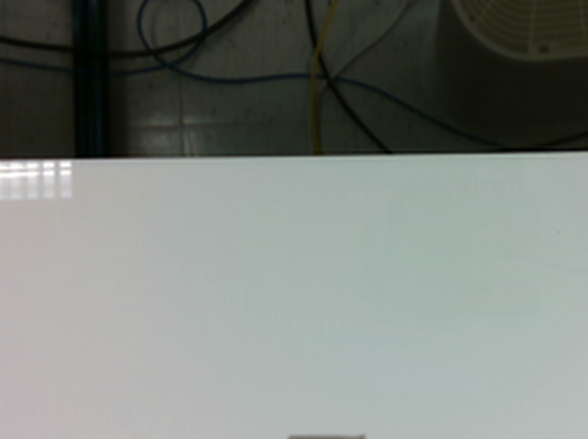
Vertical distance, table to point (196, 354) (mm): 0
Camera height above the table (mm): 409
